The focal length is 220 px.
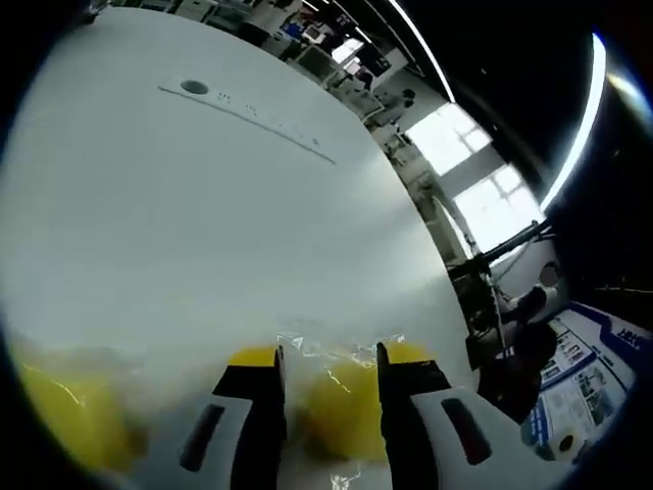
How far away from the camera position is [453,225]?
1968 millimetres

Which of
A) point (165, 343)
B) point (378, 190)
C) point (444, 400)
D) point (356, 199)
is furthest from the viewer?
point (378, 190)

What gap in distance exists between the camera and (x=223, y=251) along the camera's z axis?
130 millimetres

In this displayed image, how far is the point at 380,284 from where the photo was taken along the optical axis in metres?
0.256

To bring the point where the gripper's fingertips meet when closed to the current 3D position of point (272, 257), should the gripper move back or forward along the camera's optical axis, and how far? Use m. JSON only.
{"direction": "forward", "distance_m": 0.035}

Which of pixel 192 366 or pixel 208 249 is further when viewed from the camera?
pixel 208 249

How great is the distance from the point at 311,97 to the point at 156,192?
1.828ft

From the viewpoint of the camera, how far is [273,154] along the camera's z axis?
227 millimetres

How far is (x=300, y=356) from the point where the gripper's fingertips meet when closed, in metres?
0.032

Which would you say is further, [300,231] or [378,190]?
[378,190]

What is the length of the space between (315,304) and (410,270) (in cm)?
24.3

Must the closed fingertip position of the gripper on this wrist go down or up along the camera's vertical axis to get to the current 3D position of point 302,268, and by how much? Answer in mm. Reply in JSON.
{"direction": "up", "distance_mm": 31}

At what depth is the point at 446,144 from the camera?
4.186m

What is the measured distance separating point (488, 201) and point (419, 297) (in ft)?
15.397

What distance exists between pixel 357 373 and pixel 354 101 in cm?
297.1

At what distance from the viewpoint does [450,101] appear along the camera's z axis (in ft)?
13.078

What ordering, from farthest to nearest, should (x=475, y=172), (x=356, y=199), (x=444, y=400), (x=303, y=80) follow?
(x=475, y=172) → (x=303, y=80) → (x=356, y=199) → (x=444, y=400)

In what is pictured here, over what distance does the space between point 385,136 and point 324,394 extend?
429.3cm

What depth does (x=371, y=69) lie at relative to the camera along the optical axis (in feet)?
8.122

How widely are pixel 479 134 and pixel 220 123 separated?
18.276 ft

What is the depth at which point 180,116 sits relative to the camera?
0.143 meters

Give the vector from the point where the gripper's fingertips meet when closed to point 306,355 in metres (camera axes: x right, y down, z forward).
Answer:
(-0.014, 0.026, 0.011)

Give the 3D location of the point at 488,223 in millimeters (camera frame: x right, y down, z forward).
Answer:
(3279, -465, 3610)

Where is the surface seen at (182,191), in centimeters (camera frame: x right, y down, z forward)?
(-10.5, -3.8, 12.2)

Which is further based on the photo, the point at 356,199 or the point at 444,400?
the point at 356,199

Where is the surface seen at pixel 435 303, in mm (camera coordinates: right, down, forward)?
(206, 115, 380)

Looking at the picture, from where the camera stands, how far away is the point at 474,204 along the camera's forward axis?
12.505 feet
